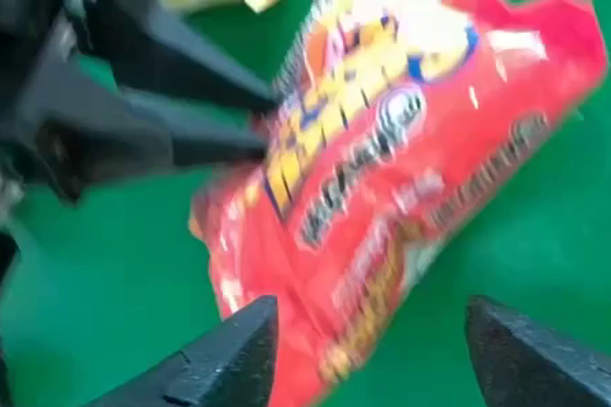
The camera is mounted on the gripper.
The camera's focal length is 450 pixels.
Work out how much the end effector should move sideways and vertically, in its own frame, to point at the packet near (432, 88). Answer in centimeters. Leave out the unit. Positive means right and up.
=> [1.3, 5.4]
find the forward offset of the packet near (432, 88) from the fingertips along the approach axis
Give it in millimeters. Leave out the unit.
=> 28
